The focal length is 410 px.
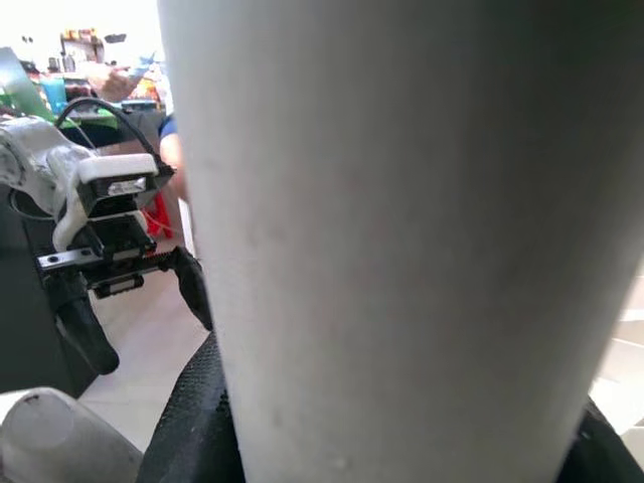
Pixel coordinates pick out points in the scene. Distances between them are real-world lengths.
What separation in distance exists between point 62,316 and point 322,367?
259mm

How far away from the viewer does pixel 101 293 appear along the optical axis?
0.287 metres

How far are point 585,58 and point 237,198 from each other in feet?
0.128

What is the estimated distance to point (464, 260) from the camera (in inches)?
1.77

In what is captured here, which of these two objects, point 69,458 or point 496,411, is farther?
point 69,458

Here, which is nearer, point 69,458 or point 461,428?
point 461,428

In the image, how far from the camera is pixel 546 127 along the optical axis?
0.133 ft

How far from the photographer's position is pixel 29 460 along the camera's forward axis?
0.992ft

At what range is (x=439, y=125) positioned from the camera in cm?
4.0

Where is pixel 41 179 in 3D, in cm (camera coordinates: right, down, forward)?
(-20.8, -4.4, 29.7)

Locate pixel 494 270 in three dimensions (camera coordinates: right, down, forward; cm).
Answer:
(1.9, 0.3, 4.5)

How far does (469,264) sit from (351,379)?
0.83 inches

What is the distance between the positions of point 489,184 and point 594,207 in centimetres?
1.3

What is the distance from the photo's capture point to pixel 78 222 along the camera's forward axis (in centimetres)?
26.1

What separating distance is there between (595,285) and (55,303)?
0.956ft

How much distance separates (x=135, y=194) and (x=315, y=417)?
0.794 ft

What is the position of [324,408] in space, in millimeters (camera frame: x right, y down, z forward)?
(0, 23, 55)

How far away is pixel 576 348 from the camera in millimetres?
53

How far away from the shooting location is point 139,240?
294 mm

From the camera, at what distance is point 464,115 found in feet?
0.131

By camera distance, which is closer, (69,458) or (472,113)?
(472,113)
